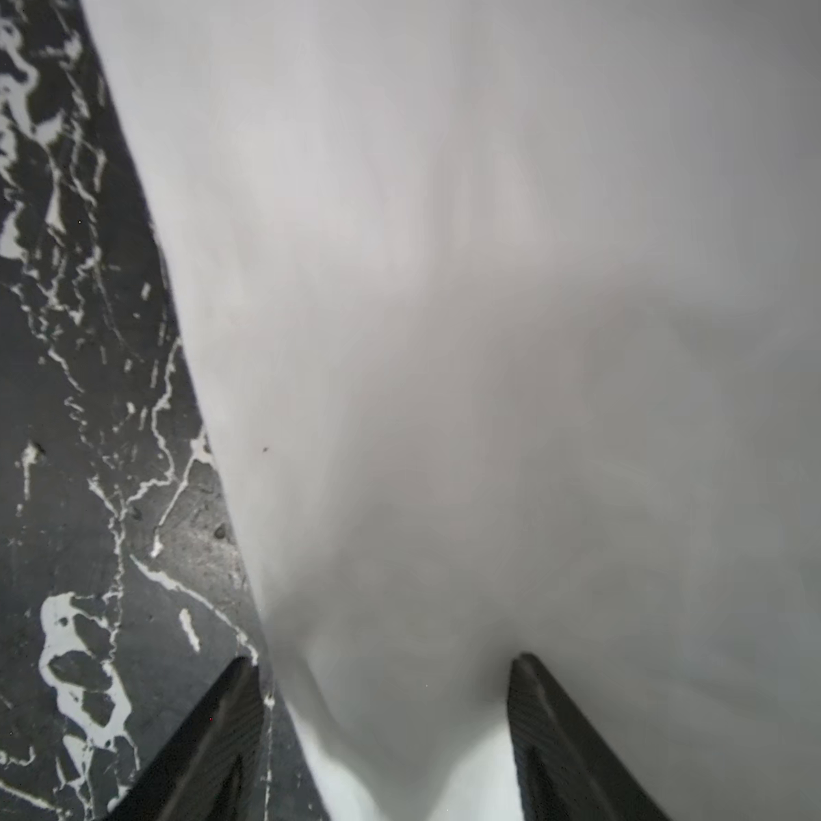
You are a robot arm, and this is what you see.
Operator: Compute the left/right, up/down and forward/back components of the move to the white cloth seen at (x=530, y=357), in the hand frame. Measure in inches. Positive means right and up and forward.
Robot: (1.0, 2.4, 0.6)
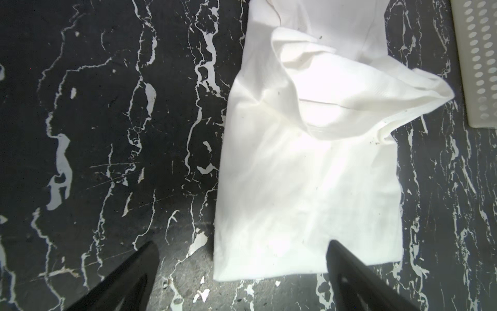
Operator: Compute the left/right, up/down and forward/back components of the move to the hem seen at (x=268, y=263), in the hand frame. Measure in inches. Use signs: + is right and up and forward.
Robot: (0.9, -2.8, 1.5)
